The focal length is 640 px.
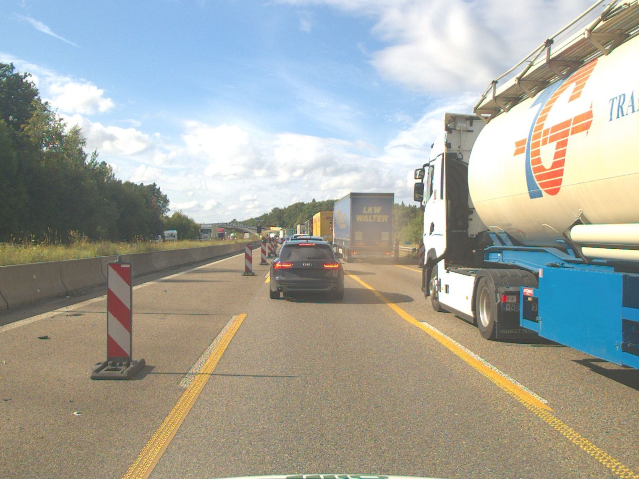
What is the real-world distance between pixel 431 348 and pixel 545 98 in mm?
3703

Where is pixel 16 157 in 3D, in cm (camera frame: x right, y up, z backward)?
(-2981, 766, -6277)

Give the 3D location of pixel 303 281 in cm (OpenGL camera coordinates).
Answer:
(-38, -93, -1509)

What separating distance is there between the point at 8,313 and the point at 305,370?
7.65 metres

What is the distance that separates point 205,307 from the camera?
13.8 m

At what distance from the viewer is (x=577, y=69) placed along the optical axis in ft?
25.1

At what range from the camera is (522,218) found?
9.39 m

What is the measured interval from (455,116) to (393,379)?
7436 mm

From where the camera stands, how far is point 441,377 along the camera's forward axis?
7233 mm

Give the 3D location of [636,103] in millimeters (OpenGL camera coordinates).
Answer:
(2787, 1138, -5732)

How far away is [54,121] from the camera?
71716 millimetres

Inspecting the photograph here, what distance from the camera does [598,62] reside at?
714 centimetres

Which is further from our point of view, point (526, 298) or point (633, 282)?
point (526, 298)

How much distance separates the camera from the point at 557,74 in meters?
8.71

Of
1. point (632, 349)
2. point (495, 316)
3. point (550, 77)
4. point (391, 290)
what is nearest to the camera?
point (632, 349)

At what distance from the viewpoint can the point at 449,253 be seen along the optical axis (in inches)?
530

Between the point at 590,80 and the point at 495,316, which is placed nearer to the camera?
the point at 590,80

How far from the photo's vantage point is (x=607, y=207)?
267 inches

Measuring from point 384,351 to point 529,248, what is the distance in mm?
2854

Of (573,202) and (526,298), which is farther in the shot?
(526,298)

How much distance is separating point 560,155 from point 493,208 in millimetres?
3053

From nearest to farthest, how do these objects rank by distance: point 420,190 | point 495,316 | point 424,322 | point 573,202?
point 573,202, point 495,316, point 424,322, point 420,190

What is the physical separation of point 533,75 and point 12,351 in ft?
25.3
